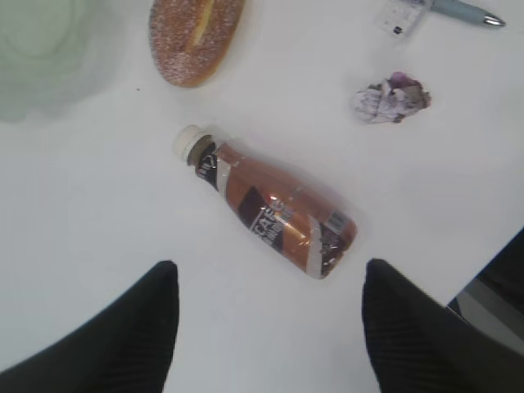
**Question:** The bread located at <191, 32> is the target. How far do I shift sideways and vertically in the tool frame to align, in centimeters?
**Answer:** 5.9 cm left, 6.9 cm up

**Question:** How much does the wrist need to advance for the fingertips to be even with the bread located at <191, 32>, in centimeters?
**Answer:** About 23.2 cm

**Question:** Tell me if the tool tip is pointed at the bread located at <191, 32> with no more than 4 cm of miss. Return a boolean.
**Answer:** False

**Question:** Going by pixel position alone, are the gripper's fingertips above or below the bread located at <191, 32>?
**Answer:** Below

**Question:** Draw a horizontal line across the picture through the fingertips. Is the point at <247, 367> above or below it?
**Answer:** Below

